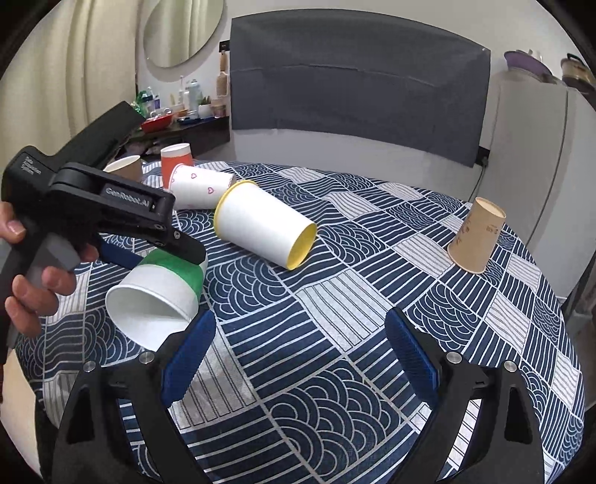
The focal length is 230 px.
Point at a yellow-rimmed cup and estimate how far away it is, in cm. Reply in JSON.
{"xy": [251, 219], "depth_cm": 21.8}
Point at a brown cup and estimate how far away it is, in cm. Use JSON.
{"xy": [470, 249], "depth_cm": 23.3}
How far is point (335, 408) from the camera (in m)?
0.13
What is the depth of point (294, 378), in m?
0.15
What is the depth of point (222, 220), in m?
0.23
